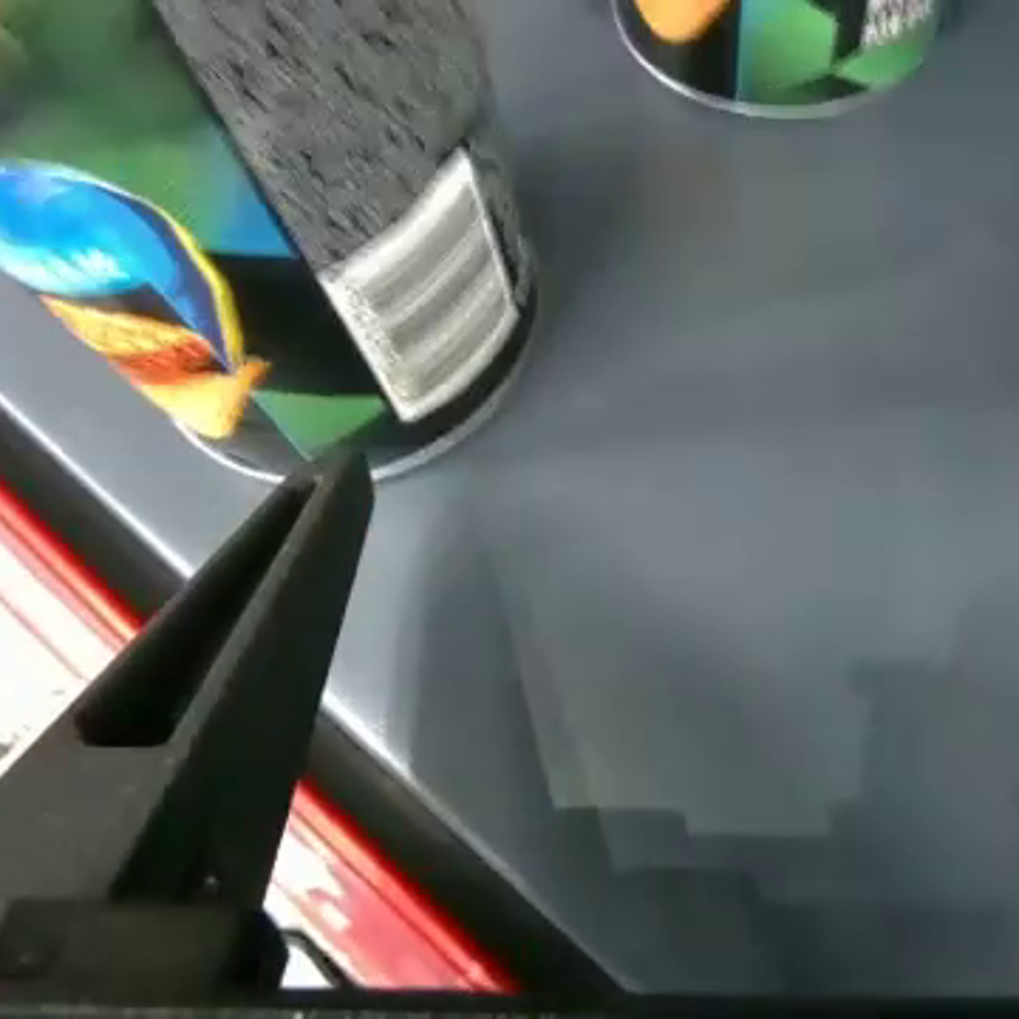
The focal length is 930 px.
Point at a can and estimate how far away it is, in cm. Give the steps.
Position in the image: (768, 58)
Endpoints: (638, 59), (924, 59)
Size in pixels = 924 − 638 = 286 px
Physical size ≈ 5.4 cm
Depth = focal length × physical size ÷ size in pixels = 930 × 5.4 ÷ 286 = 17.6 cm
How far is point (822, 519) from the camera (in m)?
0.14
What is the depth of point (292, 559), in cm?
9.8
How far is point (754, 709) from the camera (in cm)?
13.0
